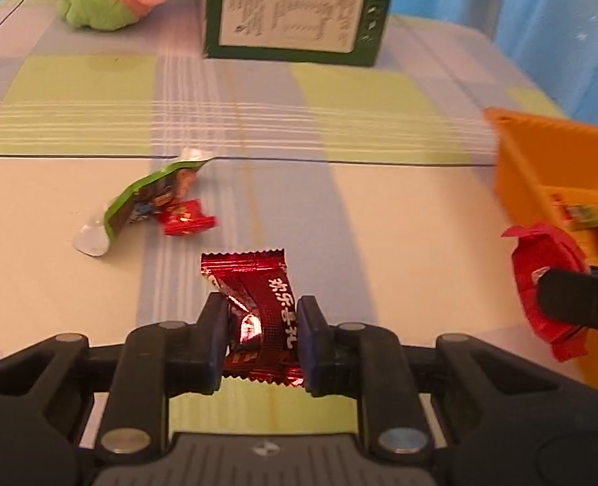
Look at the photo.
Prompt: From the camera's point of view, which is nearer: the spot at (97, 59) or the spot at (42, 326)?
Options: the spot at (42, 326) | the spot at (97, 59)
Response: the spot at (42, 326)

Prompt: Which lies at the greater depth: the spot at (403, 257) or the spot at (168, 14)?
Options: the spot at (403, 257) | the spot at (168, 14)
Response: the spot at (168, 14)

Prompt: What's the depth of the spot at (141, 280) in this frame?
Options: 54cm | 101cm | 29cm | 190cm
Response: 29cm

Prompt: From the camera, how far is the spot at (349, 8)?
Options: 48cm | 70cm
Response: 48cm

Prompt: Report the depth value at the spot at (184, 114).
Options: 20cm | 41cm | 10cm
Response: 41cm

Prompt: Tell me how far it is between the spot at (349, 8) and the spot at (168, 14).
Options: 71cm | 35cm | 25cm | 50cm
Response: 25cm

